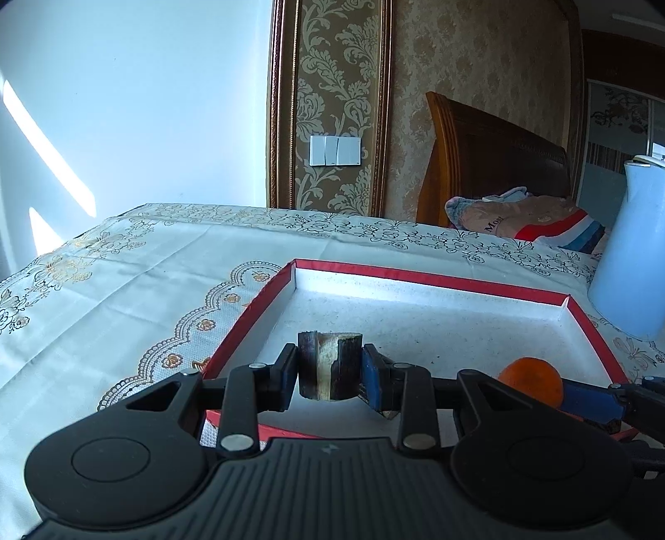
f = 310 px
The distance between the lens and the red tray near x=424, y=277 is 11.9 in.
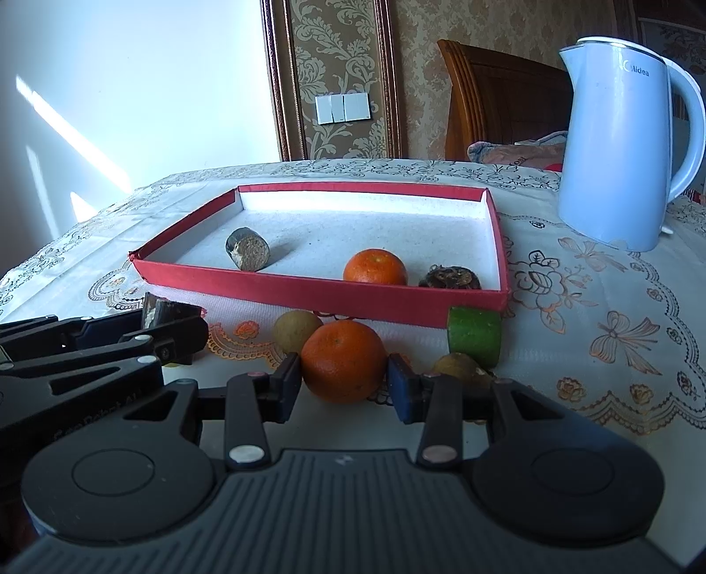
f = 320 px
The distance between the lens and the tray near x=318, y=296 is 8.5 in.
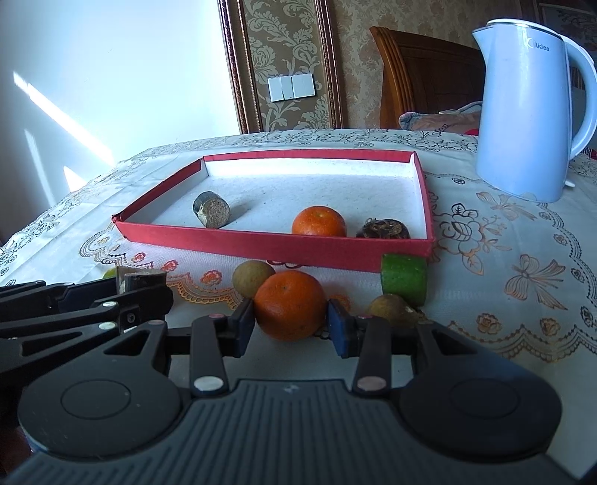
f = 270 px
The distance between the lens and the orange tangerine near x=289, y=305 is 5.2 in.
